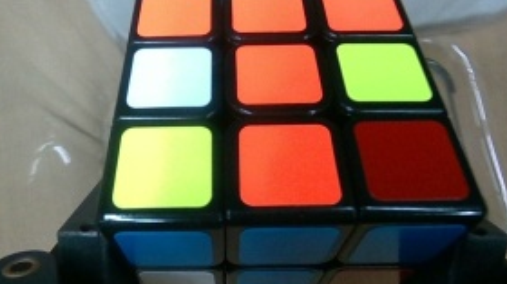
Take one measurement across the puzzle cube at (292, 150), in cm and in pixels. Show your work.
Physical span: about 6.4 cm
Edges: (109, 150), (460, 150)
Apparent span = 460 - 109 = 351 px
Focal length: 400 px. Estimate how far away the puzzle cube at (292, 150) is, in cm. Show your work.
Depth = focal length * physical span / apparent span = 400 * 6.4 / 351 = 7.3 cm
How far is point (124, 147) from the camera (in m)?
0.072
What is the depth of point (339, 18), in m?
0.087
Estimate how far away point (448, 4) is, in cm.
21.7
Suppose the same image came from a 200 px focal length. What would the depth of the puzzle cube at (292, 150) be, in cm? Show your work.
Depth = focal length * physical span / apparent span = 200 * 6.4 / 351 = 3.6 cm
